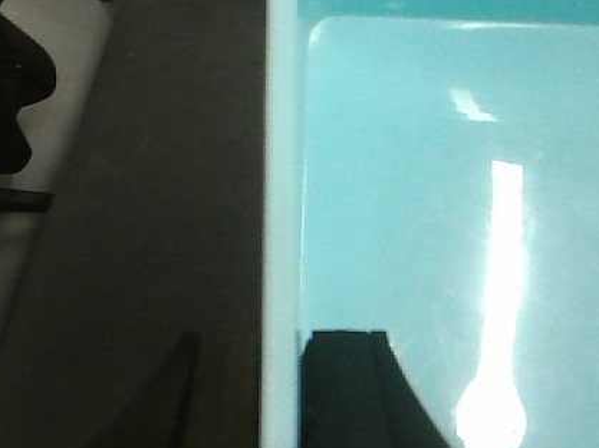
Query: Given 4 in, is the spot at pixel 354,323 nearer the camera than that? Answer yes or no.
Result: no
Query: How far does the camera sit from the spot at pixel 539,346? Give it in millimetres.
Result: 190 mm
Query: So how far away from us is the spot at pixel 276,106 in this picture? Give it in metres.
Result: 0.101 m
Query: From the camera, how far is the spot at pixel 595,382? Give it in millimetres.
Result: 188 mm
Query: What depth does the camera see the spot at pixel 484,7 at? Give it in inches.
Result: 8.5 in
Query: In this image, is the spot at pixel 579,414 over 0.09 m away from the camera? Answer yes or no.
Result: yes
